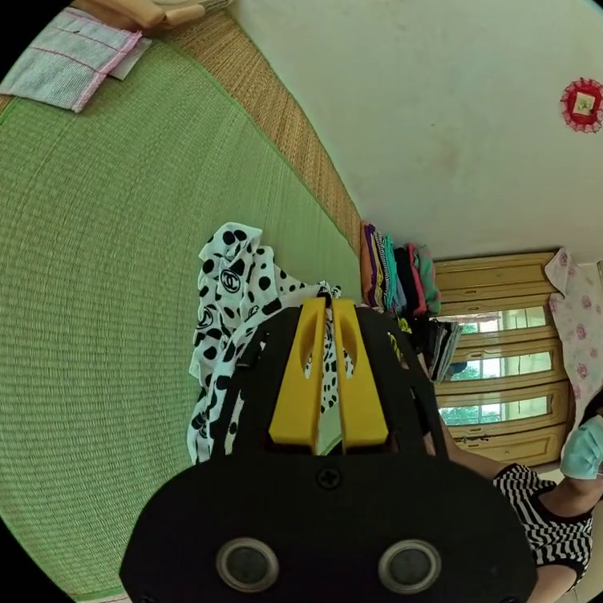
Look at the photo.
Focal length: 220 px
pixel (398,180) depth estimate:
86.5 cm
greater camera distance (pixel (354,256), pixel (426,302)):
pixel (426,302)
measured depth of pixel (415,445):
5.3 cm
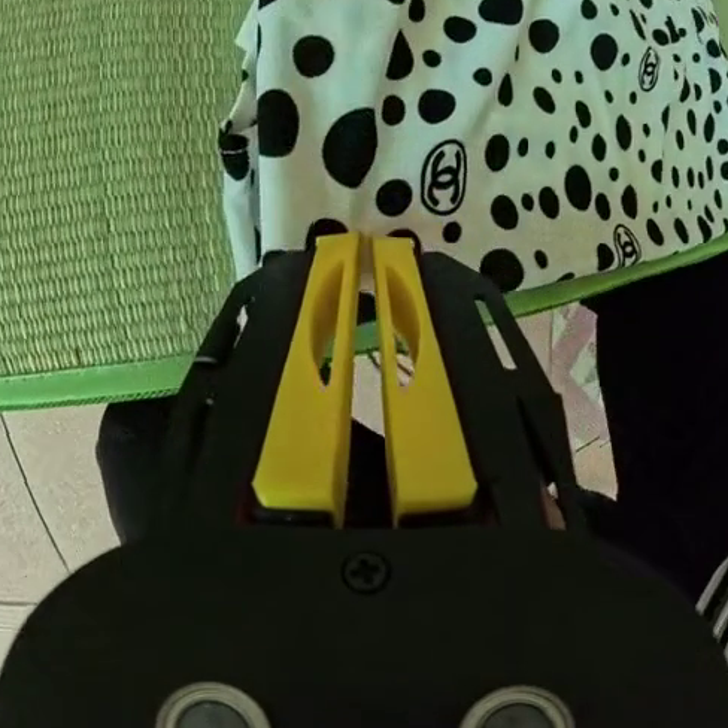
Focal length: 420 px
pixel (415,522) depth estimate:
7.0 cm
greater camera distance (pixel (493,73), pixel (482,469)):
pixel (493,73)
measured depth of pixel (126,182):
16.1 cm
